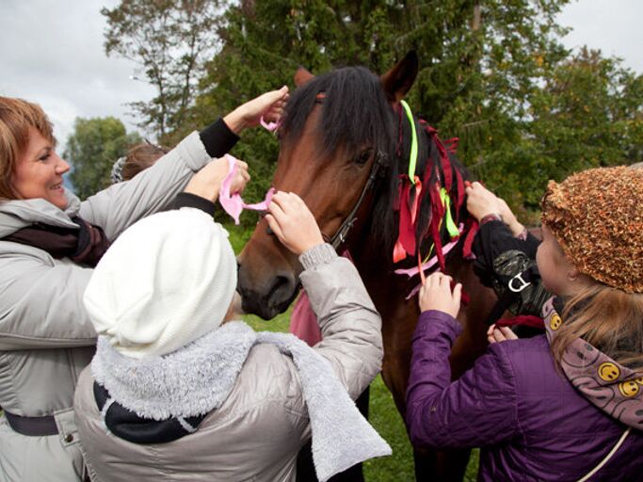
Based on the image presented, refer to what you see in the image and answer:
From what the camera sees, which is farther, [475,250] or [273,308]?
[475,250]

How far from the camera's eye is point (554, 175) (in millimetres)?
12971

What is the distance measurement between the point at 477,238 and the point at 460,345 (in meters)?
0.62

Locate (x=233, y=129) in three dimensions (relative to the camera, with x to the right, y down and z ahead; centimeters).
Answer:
(-47, -60, 244)

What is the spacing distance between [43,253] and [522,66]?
13171mm

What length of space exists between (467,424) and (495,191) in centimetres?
1066

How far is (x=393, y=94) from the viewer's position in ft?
7.72

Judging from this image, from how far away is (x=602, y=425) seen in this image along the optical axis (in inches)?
51.6

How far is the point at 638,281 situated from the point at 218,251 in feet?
3.88

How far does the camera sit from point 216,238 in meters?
1.18

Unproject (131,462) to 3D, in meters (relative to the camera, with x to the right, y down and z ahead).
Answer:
(-0.49, 0.58, 1.19)

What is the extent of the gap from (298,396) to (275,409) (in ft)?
0.24

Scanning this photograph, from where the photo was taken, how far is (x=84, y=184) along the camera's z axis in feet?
121

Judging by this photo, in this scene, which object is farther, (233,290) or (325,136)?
(325,136)

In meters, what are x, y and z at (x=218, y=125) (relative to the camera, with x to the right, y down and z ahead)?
(-0.53, -0.59, 2.35)

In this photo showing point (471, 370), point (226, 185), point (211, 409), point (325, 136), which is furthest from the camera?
point (325, 136)

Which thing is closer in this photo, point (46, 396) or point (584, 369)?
point (584, 369)

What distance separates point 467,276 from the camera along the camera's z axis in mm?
2460

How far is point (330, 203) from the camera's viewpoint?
2019 millimetres

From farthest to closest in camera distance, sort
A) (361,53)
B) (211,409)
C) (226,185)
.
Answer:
(361,53), (226,185), (211,409)

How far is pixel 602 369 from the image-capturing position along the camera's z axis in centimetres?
123

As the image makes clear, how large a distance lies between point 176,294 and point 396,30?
11.4 m

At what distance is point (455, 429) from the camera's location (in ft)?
4.56
